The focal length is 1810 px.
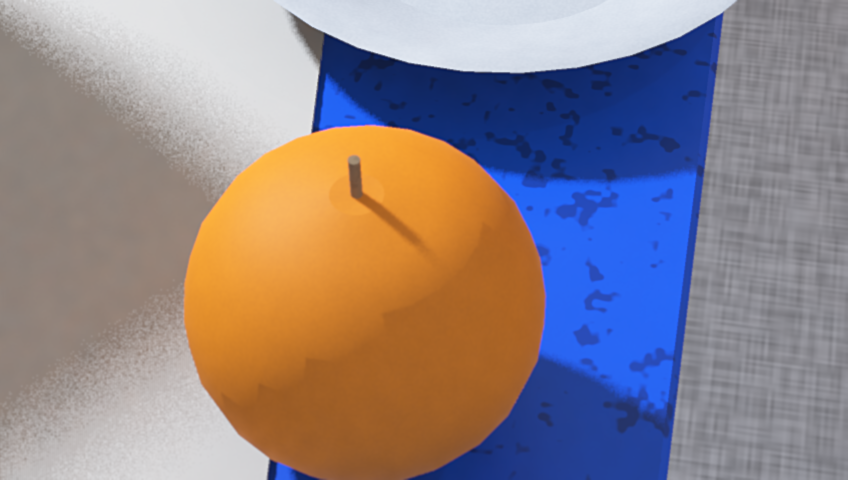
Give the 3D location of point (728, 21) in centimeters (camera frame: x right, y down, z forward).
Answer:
(28.9, -20.8, 172.2)

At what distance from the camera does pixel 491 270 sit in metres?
0.361

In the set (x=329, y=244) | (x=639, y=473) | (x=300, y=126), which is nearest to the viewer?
(x=329, y=244)

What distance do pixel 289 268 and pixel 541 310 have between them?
0.187 feet

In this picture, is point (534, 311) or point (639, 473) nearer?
point (534, 311)

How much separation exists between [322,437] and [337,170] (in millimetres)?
54

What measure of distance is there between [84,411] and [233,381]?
65 millimetres

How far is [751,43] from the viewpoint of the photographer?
5.585 feet

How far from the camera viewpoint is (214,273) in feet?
1.196

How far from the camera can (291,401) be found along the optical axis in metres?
0.357

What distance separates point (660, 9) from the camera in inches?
18.71

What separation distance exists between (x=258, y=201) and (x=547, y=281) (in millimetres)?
98

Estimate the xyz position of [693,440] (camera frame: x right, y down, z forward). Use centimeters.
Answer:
(21.1, 15.7, 142.0)

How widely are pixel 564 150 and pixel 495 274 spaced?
0.110 m

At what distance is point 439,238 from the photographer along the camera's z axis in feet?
1.172

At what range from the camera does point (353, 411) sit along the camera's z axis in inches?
13.97

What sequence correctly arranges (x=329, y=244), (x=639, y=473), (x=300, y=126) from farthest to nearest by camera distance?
1. (x=300, y=126)
2. (x=639, y=473)
3. (x=329, y=244)

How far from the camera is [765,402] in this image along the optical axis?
1.442 meters

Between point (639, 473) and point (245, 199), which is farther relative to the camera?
point (639, 473)

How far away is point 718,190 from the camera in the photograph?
158.6 centimetres

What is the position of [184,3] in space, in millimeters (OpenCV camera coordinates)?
(-66, -65, 501)
